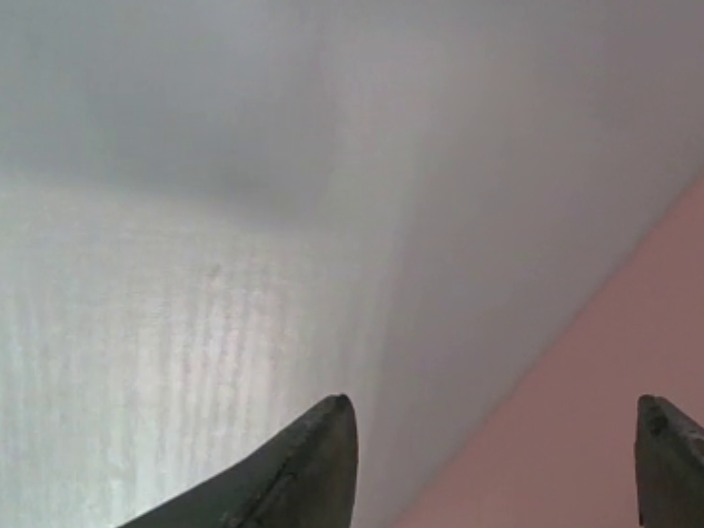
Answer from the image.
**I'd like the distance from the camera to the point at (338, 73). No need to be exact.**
16 cm

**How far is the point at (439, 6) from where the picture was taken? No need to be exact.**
15 cm

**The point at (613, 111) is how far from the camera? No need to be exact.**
17 cm

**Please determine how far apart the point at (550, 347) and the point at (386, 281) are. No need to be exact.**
5 cm

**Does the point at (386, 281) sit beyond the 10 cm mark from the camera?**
yes

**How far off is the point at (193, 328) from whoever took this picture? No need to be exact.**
17 cm

